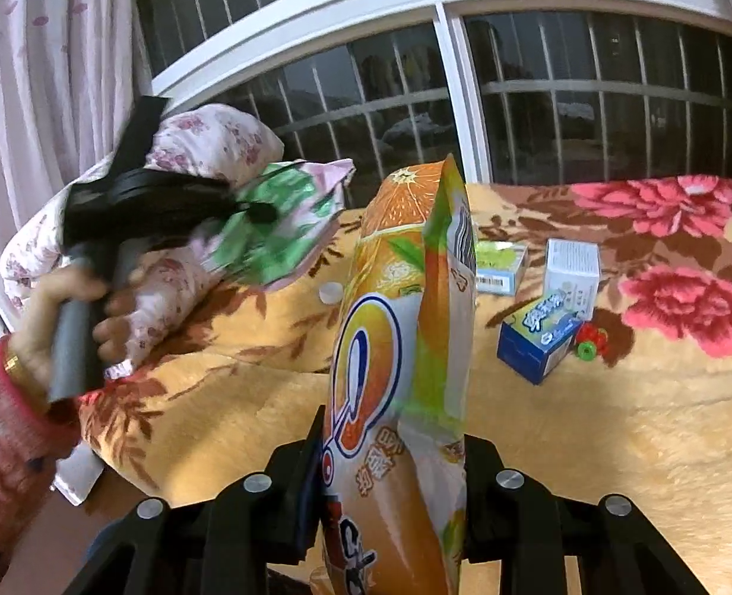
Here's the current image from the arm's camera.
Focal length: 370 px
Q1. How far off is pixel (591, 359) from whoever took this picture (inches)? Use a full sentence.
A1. In camera coordinates, pixel (591, 359) has a depth of 11.8in.

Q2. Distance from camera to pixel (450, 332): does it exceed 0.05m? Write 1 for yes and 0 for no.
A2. 1

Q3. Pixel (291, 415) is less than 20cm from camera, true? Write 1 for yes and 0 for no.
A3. 0

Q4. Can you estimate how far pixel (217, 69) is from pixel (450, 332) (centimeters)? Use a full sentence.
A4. A string stretched from pixel (450, 332) to pixel (217, 69) would measure 89.8cm.

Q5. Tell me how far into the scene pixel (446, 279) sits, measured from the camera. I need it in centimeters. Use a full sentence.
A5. The range from the camera to pixel (446, 279) is 8.5cm.

